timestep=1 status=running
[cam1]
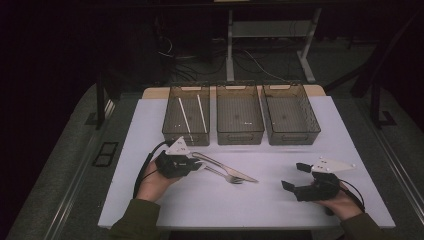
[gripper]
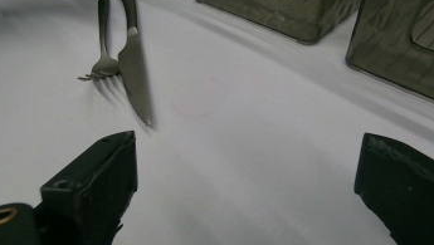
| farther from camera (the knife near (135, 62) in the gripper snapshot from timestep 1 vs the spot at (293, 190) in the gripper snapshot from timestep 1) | The knife near (135, 62) in the gripper snapshot from timestep 1 |
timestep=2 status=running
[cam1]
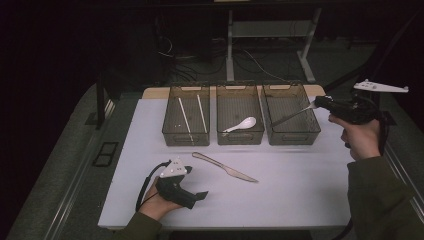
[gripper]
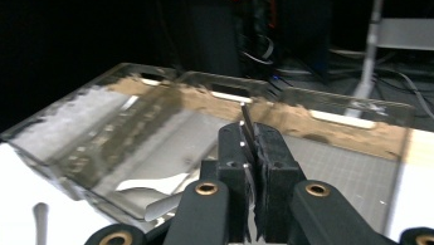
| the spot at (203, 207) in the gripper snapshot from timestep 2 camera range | 6 cm |
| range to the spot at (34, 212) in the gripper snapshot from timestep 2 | 38 cm |
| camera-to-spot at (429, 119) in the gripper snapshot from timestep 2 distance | 125 cm |
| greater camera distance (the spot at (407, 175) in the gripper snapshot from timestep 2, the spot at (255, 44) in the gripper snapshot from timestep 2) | The spot at (255, 44) in the gripper snapshot from timestep 2 |
